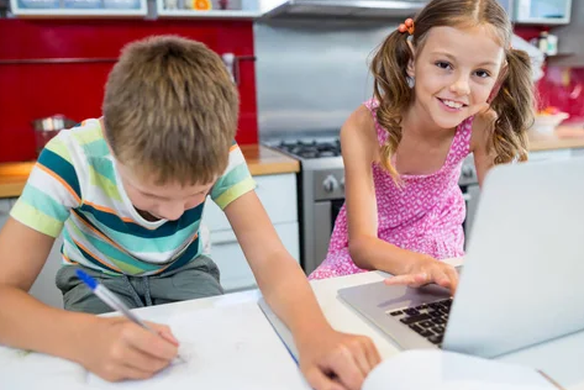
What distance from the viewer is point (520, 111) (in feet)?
3.73

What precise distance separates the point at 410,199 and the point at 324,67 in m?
1.32

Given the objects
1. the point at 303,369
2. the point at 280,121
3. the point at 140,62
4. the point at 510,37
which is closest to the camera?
the point at 303,369

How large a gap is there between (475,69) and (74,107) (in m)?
1.71

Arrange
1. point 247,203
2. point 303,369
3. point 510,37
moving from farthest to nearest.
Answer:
point 510,37
point 247,203
point 303,369

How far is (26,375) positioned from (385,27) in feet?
7.48

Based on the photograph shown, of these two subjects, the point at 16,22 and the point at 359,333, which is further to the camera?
the point at 16,22

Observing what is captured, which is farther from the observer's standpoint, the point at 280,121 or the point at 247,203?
the point at 280,121

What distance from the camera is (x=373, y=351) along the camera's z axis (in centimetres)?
55

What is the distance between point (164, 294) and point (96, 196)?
0.24 m

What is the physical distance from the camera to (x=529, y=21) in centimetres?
247

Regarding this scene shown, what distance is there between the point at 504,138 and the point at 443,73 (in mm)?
259

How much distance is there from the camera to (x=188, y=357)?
586 millimetres

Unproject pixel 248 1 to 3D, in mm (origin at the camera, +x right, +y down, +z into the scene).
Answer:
(-186, -835, 2143)

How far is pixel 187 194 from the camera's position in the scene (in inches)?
26.2

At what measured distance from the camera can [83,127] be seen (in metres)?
0.84

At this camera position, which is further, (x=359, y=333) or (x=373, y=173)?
(x=373, y=173)

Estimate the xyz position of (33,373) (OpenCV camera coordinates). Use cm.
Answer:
(-29, 20, 56)

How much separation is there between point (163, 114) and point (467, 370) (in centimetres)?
44

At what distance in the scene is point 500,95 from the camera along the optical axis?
1.16m

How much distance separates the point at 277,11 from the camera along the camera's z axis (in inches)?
78.5

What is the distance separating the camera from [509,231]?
17.5 inches

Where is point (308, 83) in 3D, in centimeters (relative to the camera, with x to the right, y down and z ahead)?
(8, -54, 239)
